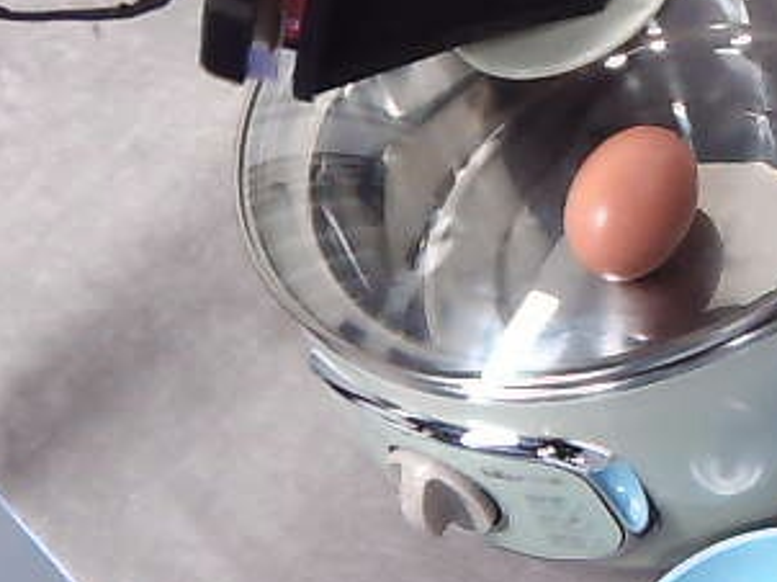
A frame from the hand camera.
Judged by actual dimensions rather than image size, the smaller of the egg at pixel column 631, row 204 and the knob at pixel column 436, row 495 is the knob.
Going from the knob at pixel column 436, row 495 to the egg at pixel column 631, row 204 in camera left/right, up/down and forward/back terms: 2.5 in right, 3.9 in up and 1.8 in forward.
